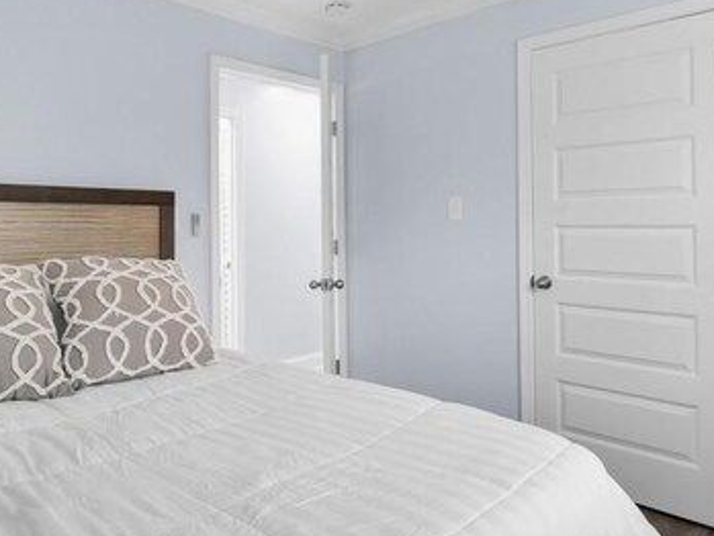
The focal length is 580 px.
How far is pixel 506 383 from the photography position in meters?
2.95

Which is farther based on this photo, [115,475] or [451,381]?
[451,381]

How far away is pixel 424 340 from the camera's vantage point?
3.31m

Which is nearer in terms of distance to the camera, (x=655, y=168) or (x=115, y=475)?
(x=115, y=475)

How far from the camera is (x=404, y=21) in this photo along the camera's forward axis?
10.4 ft

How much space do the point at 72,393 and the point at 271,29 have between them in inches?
88.4

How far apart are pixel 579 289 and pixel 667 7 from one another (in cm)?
126

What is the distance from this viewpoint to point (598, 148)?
250 centimetres

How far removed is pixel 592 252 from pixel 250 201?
2.81 m

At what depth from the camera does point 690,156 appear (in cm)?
226

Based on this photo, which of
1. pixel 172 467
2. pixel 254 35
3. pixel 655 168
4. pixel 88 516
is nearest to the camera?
pixel 88 516

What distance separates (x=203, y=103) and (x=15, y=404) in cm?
175

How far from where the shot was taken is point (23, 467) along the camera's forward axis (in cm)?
129

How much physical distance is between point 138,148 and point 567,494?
7.62 feet

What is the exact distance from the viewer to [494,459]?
1285 mm

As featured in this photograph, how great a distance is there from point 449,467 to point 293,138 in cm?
389

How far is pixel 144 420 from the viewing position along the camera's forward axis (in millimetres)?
1566

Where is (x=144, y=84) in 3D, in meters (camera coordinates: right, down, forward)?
(-1.00, -0.87, 2.71)

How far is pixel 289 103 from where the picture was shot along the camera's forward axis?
15.3 ft

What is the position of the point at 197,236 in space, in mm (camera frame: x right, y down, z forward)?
(-796, -172, 2946)

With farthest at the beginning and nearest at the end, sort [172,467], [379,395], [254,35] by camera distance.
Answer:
[254,35]
[379,395]
[172,467]

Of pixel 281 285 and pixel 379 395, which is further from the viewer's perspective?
pixel 281 285

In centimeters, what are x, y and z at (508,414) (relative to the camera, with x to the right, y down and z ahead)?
(76, 72, 297)
